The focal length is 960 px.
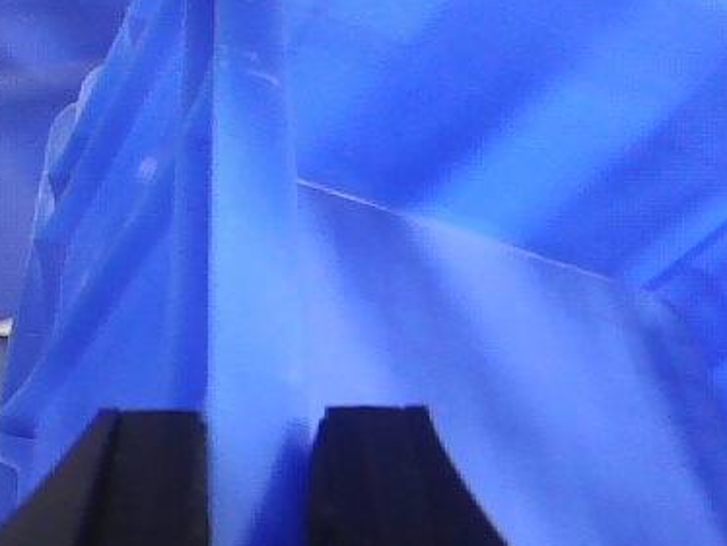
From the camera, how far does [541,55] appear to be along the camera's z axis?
35.6cm

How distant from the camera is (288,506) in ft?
0.371

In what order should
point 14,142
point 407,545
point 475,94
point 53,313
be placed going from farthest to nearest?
point 14,142 → point 475,94 → point 53,313 → point 407,545

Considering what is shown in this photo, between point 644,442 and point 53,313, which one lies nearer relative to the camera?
point 53,313

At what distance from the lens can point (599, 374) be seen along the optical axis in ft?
1.375

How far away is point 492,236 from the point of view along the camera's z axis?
434 millimetres

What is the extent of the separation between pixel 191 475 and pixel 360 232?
0.290 meters

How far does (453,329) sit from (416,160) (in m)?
0.069

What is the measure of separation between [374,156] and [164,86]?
151 mm

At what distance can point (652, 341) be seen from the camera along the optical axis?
448mm

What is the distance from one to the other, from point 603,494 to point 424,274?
10.4cm

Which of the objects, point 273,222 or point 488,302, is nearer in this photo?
point 273,222

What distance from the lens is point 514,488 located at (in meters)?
0.363

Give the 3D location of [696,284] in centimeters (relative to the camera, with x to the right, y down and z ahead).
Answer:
(15.0, 0.4, 46.2)

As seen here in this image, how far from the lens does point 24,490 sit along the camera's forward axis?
25.0cm

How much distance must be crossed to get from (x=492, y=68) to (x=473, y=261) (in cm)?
9.2

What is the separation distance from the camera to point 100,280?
221 mm

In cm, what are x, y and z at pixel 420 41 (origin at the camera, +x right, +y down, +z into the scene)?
(2.1, -8.3, 34.2)

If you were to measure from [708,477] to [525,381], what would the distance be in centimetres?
8.4

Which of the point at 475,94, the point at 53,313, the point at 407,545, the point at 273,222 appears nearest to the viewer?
the point at 407,545

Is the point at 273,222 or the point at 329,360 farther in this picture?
the point at 329,360

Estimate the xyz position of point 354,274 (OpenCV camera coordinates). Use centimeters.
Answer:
(-0.3, 0.1, 36.8)

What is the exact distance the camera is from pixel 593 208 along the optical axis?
430mm
